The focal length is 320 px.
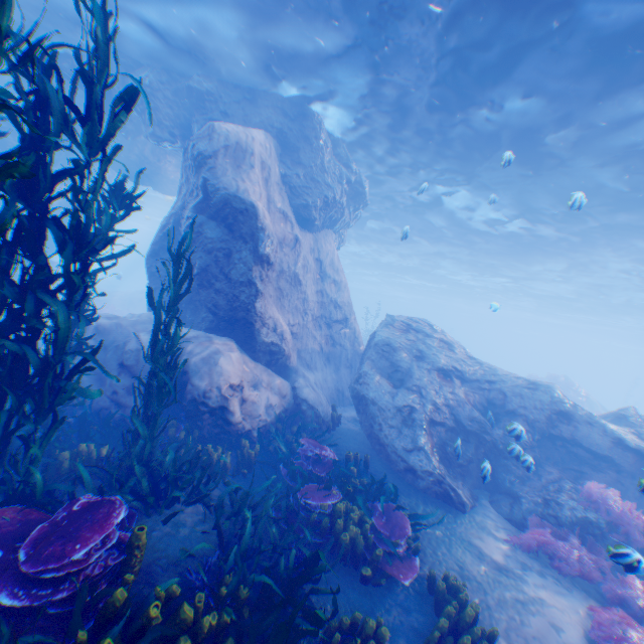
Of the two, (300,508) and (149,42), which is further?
(149,42)

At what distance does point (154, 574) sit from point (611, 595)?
8.32 metres

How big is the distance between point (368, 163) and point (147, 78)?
33.0 feet

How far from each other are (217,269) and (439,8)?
28.5 ft

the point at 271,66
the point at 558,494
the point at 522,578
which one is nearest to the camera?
the point at 522,578

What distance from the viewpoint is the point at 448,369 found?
11.6 meters

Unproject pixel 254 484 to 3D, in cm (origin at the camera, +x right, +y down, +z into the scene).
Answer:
(-157, 376, 745)

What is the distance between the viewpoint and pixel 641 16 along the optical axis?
7.04 meters

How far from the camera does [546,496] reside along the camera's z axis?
8109 millimetres

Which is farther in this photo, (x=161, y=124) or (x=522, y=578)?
(x=161, y=124)

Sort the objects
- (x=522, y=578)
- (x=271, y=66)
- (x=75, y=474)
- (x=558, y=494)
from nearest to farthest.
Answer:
(x=75, y=474) → (x=522, y=578) → (x=558, y=494) → (x=271, y=66)

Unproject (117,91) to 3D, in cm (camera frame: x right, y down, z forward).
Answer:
(-831, -937, 1307)

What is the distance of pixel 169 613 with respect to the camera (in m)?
3.62

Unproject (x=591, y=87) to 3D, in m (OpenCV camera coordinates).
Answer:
(7.54, -6.58, 9.02)

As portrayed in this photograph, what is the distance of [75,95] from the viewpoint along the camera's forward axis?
50.3 feet

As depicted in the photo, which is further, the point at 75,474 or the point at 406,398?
the point at 406,398

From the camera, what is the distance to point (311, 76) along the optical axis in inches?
448

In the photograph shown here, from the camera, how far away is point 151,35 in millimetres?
11336

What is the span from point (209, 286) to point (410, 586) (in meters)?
8.33

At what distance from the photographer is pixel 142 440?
217 inches

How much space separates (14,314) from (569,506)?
1109 centimetres

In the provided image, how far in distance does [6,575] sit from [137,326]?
8192 mm

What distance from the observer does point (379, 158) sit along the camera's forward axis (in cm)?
1565
